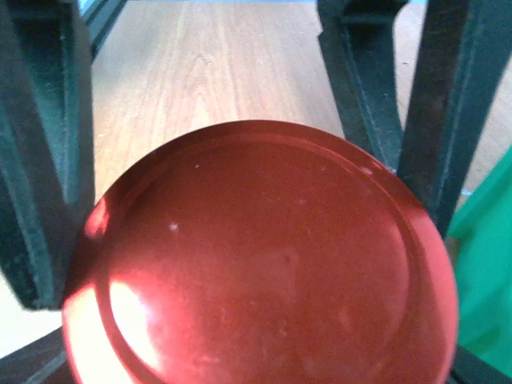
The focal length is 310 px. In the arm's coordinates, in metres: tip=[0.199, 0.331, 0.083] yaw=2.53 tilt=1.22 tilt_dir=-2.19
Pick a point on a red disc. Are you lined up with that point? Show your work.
Red disc: pixel (258, 252)
Where the gripper would land if lowered vertically: (259, 302)
Error right in the image ~ -0.002 m
Error up in the image ~ -0.013 m, ignoring height (the point only appears above the landing spot because of the viewpoint)
Image right, in the arm's axes = (cos(yaw), sin(yaw)) = (cos(2.53), sin(2.53)) = (-0.819, 0.574)
Image up, in the arm's axes = (-sin(yaw), cos(yaw)) = (-0.574, -0.819)
Move = error right * image right + error up * image up = -0.002 * (-0.819, 0.574) + (-0.013) * (-0.574, -0.819) = (0.009, 0.009) m
Goal = tip + move = (0.199, 0.331) + (0.009, 0.009) = (0.208, 0.340) m
Distance to move = sqrt(0.009**2 + 0.009**2) = 0.013 m
Lined up (within 0.02 m)? 0.013 < 0.02, so yes
